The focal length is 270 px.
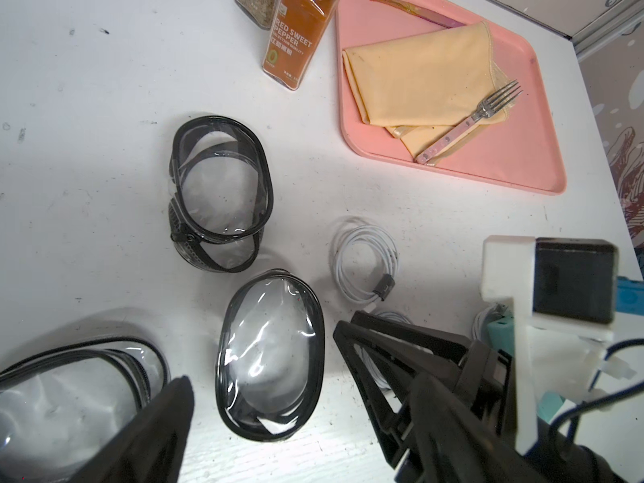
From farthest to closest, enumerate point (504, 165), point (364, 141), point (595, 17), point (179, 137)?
point (595, 17) → point (504, 165) → point (364, 141) → point (179, 137)

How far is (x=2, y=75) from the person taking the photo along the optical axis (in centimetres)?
18.2

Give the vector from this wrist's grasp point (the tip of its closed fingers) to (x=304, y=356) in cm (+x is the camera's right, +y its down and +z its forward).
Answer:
(-0.6, 3.2, 11.0)

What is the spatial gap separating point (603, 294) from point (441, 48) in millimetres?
377

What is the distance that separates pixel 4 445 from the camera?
0.148 m

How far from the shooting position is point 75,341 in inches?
6.74

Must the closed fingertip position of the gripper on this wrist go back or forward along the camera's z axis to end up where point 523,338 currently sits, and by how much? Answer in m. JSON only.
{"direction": "forward", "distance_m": 0.037}

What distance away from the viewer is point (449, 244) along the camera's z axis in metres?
0.332

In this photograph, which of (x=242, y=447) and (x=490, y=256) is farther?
(x=242, y=447)

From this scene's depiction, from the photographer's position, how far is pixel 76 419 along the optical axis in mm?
162

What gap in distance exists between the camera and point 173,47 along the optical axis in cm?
24.1

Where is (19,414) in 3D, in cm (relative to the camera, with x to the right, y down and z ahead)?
(-18.5, 9.9, 15.3)

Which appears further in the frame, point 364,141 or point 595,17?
point 595,17

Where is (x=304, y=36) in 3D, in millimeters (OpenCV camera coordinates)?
(-16, -165, 229)

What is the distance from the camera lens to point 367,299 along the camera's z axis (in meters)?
0.264

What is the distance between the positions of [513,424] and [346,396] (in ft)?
0.434

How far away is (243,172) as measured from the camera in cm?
24.5

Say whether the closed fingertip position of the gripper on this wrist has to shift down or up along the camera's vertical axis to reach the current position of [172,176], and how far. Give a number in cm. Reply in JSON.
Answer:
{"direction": "up", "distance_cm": 9.3}

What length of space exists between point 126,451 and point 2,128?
0.820 ft

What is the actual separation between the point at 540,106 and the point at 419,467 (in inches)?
21.46

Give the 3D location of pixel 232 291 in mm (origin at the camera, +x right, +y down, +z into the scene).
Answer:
(-75, 39, 221)

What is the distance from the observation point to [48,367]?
0.138 metres

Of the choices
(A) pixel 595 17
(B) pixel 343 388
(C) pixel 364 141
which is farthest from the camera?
(A) pixel 595 17

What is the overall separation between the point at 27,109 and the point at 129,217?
104mm

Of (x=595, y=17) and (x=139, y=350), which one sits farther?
(x=595, y=17)

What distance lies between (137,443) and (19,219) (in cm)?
20.5

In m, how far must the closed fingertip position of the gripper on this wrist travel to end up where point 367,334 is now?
0.093
